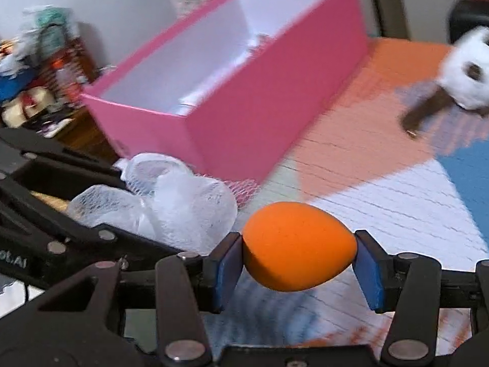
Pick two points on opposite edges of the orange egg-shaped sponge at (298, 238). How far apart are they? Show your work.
Real size ≈ 3.3 cm
Endpoints: (296, 202), (303, 289)
Size in the image = sqrt((303 - 296)^2 + (289 - 202)^2) = 87 px
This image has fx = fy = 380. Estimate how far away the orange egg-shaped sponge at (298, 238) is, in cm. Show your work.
Distance from the camera = focal length * real size / size in the image = 380 * 3.3 / 87 = 14.4 cm
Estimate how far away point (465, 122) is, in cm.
32.8
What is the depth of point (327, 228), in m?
0.138
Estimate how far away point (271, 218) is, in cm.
14.0
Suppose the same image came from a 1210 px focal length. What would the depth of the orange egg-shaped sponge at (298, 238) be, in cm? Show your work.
Distance from the camera = focal length * real size / size in the image = 1210 * 3.3 / 87 = 45.9 cm
